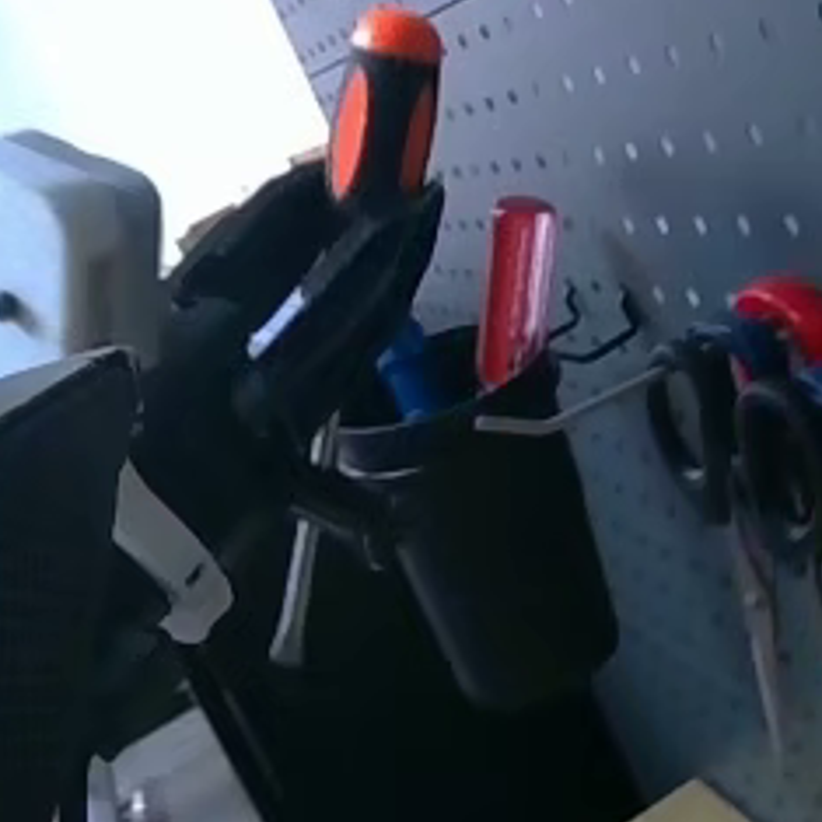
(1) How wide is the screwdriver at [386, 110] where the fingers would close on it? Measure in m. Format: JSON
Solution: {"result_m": 0.02}
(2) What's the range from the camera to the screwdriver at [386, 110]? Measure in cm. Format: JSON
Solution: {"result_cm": 33}
